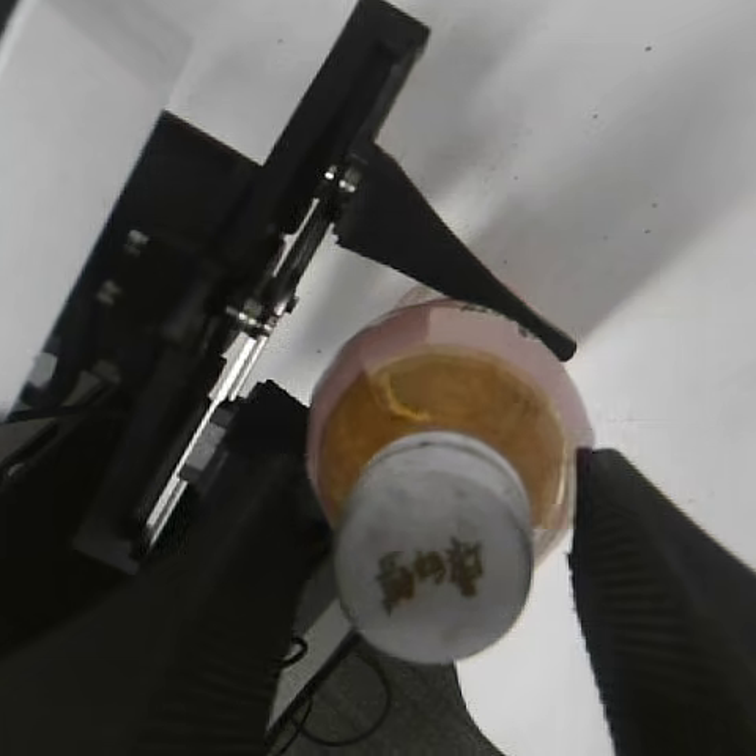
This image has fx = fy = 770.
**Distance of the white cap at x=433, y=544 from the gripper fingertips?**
1.9cm

